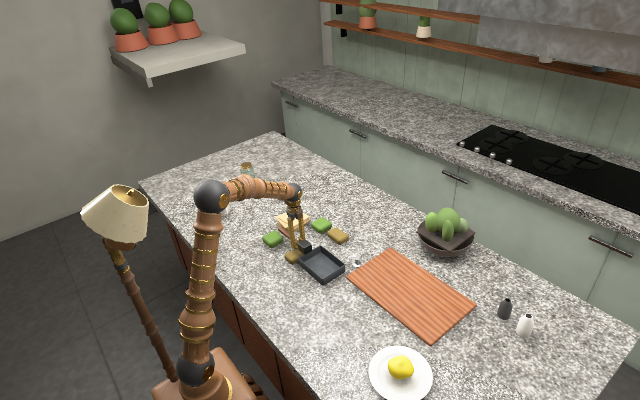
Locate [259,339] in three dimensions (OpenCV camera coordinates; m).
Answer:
(-0.331, 0.764, 2.223)

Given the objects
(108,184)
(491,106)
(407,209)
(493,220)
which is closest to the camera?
(407,209)

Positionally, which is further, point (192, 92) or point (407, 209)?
point (192, 92)

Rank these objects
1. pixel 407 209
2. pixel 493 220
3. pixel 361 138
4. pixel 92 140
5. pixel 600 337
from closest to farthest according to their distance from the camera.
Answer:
pixel 600 337 → pixel 407 209 → pixel 493 220 → pixel 361 138 → pixel 92 140

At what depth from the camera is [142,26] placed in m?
3.921

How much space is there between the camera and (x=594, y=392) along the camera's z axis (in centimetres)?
145.4

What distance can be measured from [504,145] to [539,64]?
563 mm

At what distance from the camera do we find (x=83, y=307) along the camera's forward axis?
3.166 meters

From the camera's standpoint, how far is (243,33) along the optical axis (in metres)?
4.589

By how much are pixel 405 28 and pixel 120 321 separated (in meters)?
3.403

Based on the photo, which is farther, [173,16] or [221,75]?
[221,75]

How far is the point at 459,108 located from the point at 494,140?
67.4 centimetres

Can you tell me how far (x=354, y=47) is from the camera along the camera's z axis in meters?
4.290

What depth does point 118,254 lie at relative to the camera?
1.391 meters

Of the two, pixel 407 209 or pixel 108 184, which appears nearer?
pixel 407 209

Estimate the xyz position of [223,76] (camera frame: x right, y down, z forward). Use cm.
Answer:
(-110.6, -141.5, 465.4)

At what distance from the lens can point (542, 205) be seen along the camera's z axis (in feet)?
8.276

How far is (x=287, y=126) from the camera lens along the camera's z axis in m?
4.630

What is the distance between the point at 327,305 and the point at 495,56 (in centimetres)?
208.1

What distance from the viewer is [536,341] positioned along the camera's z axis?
163.6 centimetres

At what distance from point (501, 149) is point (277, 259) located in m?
1.763

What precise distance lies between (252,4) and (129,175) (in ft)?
7.635

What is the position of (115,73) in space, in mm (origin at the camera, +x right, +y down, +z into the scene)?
(-1986, -1228, 3944)
